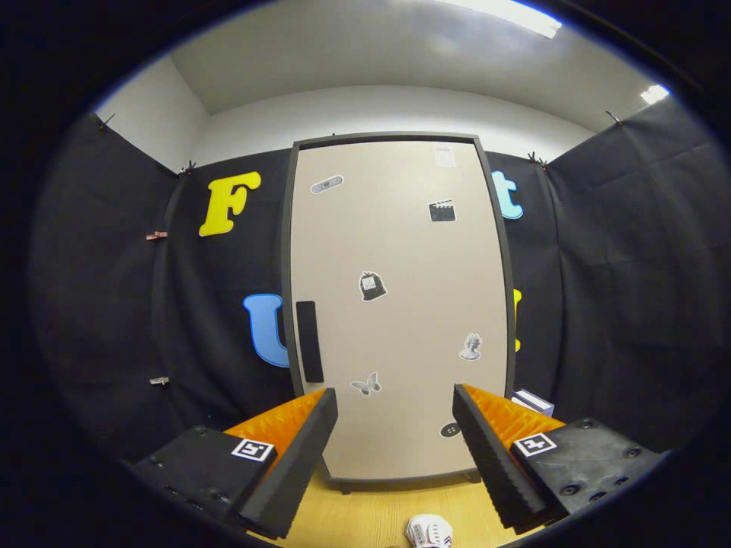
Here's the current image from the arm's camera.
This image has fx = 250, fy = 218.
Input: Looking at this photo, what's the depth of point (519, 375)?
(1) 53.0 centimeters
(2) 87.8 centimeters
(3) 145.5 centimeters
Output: (2) 87.8 centimeters
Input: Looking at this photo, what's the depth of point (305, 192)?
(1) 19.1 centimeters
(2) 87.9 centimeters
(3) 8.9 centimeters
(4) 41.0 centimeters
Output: (4) 41.0 centimeters
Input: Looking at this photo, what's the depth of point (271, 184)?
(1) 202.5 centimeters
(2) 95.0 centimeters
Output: (2) 95.0 centimeters
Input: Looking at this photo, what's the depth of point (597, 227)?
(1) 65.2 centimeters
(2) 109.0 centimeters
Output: (1) 65.2 centimeters
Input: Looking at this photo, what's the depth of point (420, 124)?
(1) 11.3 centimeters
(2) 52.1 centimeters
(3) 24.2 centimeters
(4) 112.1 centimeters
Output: (4) 112.1 centimeters
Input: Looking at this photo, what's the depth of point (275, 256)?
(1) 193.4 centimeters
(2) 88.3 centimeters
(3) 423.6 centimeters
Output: (2) 88.3 centimeters
